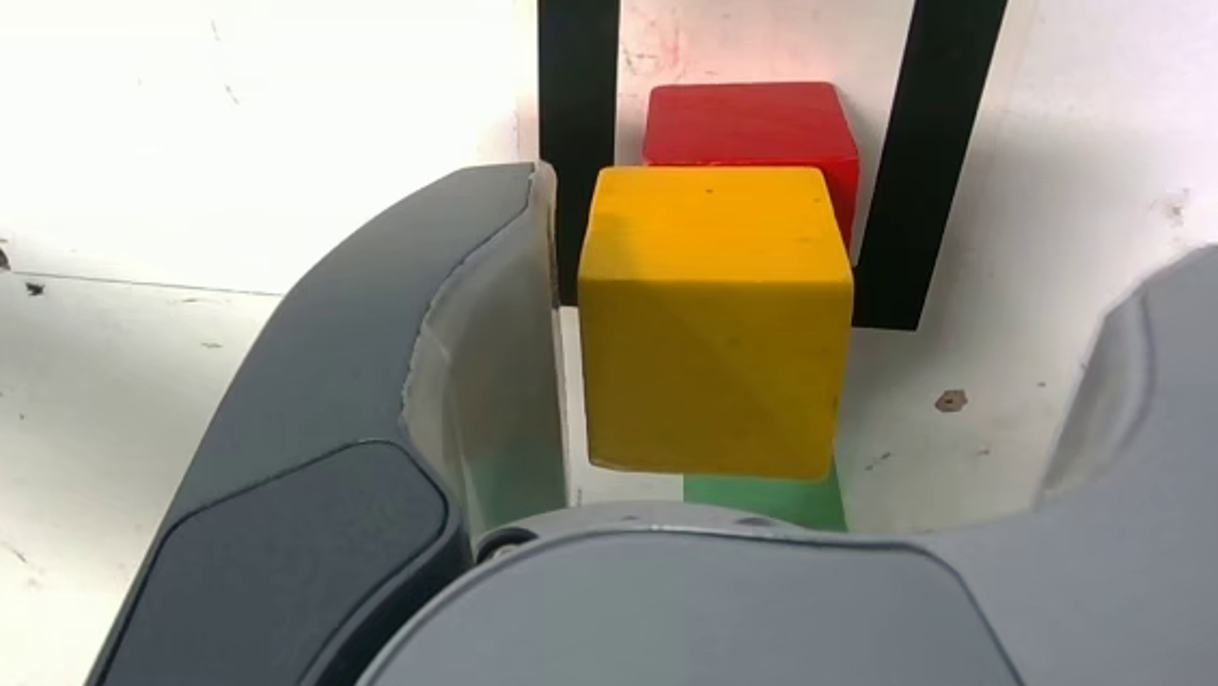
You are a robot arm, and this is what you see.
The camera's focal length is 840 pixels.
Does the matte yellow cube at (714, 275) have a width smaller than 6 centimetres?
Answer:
Yes.
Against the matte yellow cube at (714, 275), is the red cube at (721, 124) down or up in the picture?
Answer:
Up.
